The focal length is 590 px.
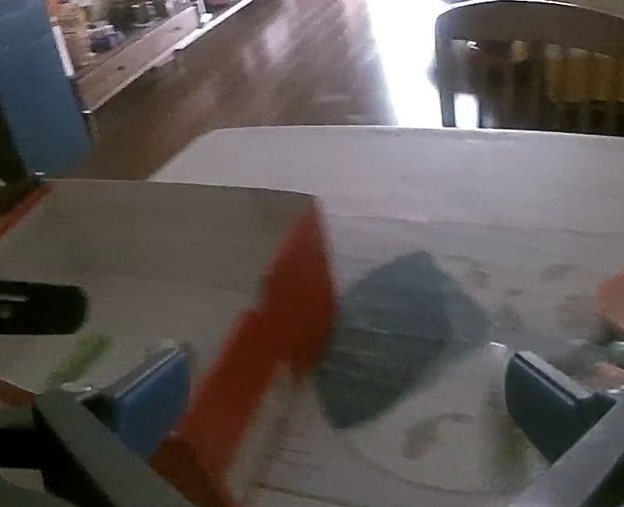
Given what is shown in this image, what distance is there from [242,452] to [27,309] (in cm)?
18.4

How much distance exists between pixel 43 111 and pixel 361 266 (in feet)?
7.173

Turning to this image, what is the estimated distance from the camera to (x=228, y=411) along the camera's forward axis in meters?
0.318

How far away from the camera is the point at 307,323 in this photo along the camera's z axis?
414 mm

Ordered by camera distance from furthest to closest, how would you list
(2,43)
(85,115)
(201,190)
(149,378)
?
(85,115)
(2,43)
(201,190)
(149,378)

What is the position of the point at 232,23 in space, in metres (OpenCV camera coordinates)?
(-0.579, -1.612, 3.887)

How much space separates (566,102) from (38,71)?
81.20 inches

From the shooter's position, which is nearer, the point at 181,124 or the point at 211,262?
the point at 211,262

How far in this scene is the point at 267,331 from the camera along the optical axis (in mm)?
358

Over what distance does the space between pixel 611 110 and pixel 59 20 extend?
7.720ft

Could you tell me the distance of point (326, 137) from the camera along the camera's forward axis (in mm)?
708

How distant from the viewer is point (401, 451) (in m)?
0.362

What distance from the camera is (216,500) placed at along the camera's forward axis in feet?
1.052

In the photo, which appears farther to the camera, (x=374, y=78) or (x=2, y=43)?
(x=374, y=78)

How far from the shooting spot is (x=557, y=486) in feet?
0.211

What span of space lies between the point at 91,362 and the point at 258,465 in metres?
0.191

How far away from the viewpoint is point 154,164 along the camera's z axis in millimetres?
2420

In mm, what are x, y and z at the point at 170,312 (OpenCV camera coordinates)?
(-123, 52, 501)

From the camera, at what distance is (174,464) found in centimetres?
29.6

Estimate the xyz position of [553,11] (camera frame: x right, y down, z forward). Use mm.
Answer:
(431, -434, 925)

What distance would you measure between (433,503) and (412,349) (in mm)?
129

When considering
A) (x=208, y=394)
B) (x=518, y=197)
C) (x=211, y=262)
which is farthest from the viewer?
(x=518, y=197)

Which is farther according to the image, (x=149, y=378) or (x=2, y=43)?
(x=2, y=43)
